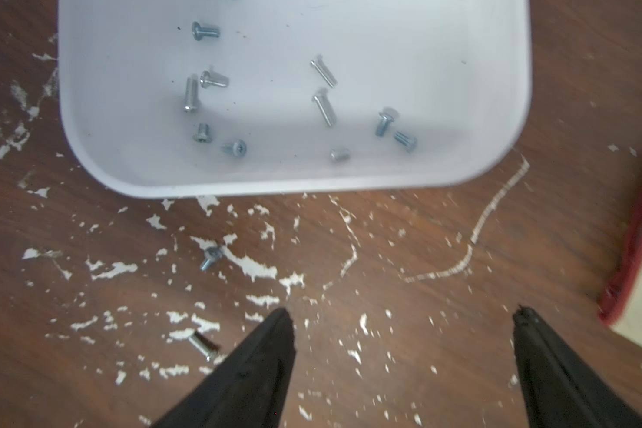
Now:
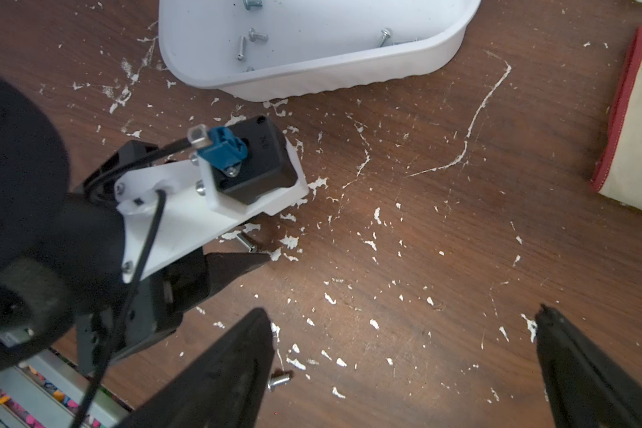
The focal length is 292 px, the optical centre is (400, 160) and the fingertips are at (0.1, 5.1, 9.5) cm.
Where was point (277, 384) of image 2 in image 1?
out of view
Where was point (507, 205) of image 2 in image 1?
[509, 323]
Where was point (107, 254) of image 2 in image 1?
out of view
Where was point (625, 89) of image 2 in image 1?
out of view
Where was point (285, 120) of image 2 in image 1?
[251, 197]
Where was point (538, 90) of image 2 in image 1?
[555, 195]
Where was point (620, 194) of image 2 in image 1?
[630, 333]
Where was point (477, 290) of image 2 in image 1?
[468, 409]
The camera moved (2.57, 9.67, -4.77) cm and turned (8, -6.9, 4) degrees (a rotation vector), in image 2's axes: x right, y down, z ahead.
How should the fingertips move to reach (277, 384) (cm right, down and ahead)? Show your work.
In image 1: out of view, so can't triangulate
Estimated depth ≈ 23.1 cm
Right of the camera ≈ -9.8 cm
Down from the camera ≈ 16.5 cm
Offset = (right, down, depth) - fingertips = (-9.8, 16.5, 23.1) - (0.1, 5.1, 9.5) = (-9.9, 11.4, 13.6) cm
If I closed now, would that point be between the fingertips? no
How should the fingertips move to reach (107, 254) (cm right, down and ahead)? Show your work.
In image 1: out of view, so can't triangulate
Estimated depth ≈ 13.6 cm
Right of the camera ≈ -13.7 cm
Down from the camera ≈ 4.1 cm
Offset = (right, down, depth) - fingertips = (-13.7, 4.1, 13.6) - (0.1, 5.1, 9.5) = (-13.8, -1.0, 4.1) cm
If I closed now, would that point be between the fingertips? no
